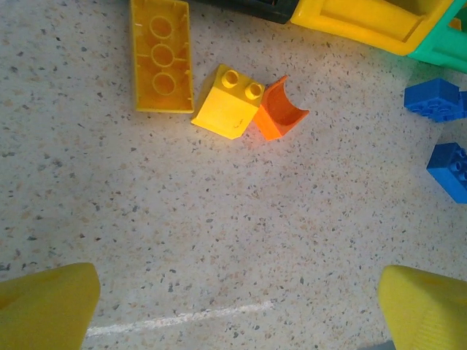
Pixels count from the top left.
Question: What's the approach-axis offset to the small yellow brick at 228,102 from the fingertips, in centimetres? Round it. Write numbers in words.
Answer: ten centimetres

Question: how much left or right till im lined up with the flat yellow brick at 161,55
Report lengths in centimetres. Round it. Write numbers in words.
Answer: four centimetres to the left

Question: Should the arm shift up or down, in the image from its camera, to be aimed at the flat yellow brick at 161,55?
Answer: up

Question: Tell me whether the jaws would still fall short of the flat yellow brick at 161,55 once pushed 6 centimetres along their axis.
Answer: yes

Question: in the cam frame, jaws up or down toward the small yellow brick at 228,102
Answer: up

